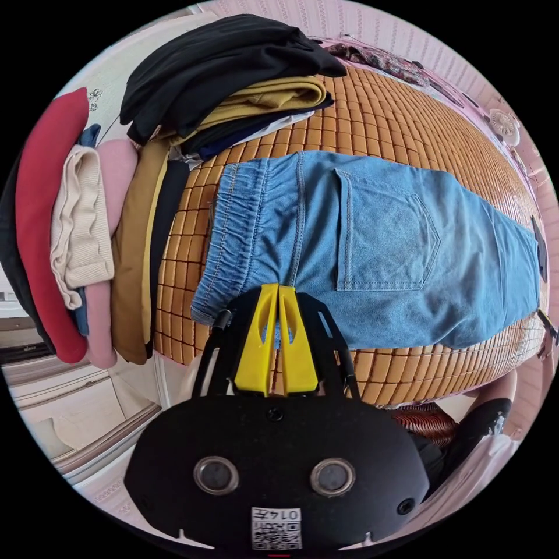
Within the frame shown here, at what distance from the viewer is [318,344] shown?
77 millimetres

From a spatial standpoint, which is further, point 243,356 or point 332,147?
point 332,147

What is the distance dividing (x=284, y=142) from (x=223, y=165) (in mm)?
107

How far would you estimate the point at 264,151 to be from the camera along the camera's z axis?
212mm

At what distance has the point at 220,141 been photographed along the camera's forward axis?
0.618 feet

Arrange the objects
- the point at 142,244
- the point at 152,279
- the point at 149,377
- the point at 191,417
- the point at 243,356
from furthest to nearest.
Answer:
the point at 149,377, the point at 152,279, the point at 142,244, the point at 243,356, the point at 191,417

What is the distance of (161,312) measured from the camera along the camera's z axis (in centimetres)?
23.1

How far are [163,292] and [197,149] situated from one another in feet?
0.783

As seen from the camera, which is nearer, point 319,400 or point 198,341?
point 319,400

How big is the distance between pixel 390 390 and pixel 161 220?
16.67 inches

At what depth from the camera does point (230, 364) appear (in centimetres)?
6.6

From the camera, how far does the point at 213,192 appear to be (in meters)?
0.220

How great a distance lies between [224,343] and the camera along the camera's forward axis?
0.075 meters

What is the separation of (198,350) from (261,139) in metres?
0.363

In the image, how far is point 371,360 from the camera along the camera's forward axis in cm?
18.5

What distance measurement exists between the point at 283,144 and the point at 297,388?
1.012 feet

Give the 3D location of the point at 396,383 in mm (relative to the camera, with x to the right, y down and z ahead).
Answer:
(165, 143, 177)

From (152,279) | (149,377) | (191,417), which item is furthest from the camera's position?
(149,377)

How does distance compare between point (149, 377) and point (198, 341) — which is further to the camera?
point (149, 377)

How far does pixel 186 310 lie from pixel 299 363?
219 mm

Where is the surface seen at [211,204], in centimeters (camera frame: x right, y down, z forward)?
(-10.8, -12.2, 21.8)

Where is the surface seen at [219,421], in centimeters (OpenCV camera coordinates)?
(-2.1, 4.6, 4.1)

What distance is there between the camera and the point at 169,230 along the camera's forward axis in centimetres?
22.3
